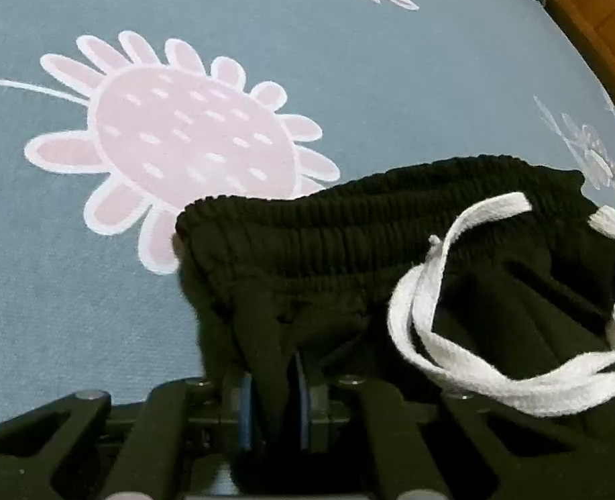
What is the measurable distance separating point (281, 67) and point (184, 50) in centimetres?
6.0

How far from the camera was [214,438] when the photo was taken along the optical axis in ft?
0.323

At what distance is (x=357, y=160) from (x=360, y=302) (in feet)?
0.381

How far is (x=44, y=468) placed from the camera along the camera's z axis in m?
0.064

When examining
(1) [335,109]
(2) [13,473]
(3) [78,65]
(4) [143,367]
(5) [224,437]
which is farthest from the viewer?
(1) [335,109]

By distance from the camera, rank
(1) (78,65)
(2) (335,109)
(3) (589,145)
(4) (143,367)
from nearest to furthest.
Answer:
(4) (143,367) < (1) (78,65) < (2) (335,109) < (3) (589,145)

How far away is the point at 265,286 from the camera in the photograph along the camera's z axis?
16.1 centimetres

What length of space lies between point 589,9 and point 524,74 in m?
0.663

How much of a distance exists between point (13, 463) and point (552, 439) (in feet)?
0.298

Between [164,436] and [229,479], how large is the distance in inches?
2.59

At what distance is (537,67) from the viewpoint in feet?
2.060

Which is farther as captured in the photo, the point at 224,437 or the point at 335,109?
the point at 335,109

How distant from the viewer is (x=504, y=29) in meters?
0.634

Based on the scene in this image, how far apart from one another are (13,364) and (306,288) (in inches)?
3.89

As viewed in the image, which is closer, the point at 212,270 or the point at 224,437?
the point at 224,437

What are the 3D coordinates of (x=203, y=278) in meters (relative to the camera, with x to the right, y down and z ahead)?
(-0.037, 0.010, 0.173)

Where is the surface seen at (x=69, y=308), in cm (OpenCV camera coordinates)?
(-7.6, 1.9, 14.6)

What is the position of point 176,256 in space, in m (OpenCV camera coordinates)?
(-0.048, 0.003, 0.177)

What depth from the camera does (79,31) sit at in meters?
0.203

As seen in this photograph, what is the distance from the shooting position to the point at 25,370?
0.424 ft

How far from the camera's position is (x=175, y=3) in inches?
9.94

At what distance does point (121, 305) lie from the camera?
0.516ft

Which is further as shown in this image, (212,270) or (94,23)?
(94,23)
